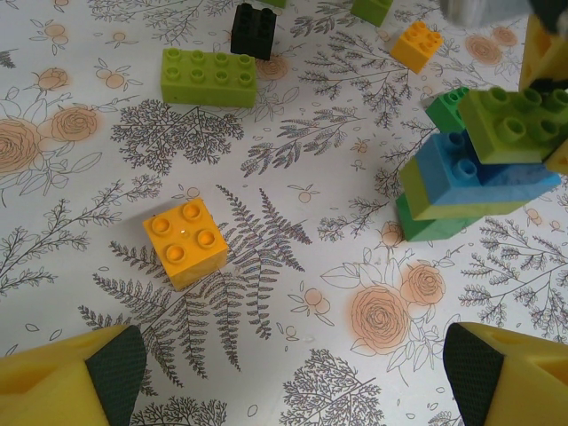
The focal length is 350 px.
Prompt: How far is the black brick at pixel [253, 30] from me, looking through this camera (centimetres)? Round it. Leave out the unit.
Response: 26

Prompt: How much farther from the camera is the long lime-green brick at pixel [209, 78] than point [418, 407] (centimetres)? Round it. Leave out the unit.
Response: 4

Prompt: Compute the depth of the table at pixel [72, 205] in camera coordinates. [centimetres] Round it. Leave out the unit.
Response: 20

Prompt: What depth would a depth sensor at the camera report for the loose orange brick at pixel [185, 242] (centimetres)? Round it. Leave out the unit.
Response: 17

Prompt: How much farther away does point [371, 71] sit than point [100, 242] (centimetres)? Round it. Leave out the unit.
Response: 10

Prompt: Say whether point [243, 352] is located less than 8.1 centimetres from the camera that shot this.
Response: No.

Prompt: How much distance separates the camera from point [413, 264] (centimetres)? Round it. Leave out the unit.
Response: 23

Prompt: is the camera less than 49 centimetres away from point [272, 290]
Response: Yes.

